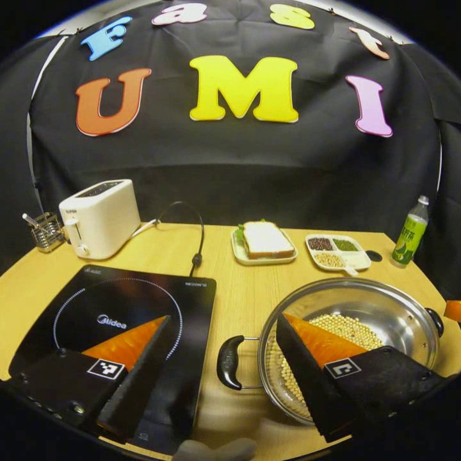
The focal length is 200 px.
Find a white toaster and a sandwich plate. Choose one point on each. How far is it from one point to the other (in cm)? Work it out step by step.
White toaster: pixel (100, 218), depth ≈ 36.0 cm
Sandwich plate: pixel (264, 242), depth ≈ 42.1 cm
Gap in the image plane ≈ 34.1 cm
Depth gap = 42.1 − 36.0 = 6.1 cm
Straight-line distance = √(gap in the image plane² + depth gap²) = √(34.1² + 6.1²) = 34.6 cm
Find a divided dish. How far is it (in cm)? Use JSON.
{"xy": [338, 251], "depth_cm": 41.9}
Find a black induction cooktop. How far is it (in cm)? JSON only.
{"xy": [102, 308], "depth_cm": 22.9}
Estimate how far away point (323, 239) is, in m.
0.474
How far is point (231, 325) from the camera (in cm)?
27.3
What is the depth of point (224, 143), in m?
0.540
